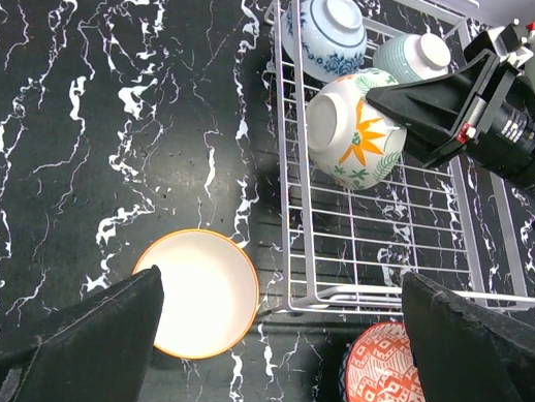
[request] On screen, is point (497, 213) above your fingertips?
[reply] Yes.
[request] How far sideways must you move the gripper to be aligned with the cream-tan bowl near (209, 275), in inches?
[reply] Best guess: 2.8 in to the left.
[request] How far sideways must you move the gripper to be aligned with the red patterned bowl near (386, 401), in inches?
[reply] Best guess: 4.3 in to the right.
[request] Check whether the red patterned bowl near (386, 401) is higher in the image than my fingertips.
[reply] No.
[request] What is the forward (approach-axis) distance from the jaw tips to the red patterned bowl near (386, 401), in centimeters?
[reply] Approx. 5.4 cm.
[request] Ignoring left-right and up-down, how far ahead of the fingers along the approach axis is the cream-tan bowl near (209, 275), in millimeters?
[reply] The cream-tan bowl near (209, 275): 129 mm.
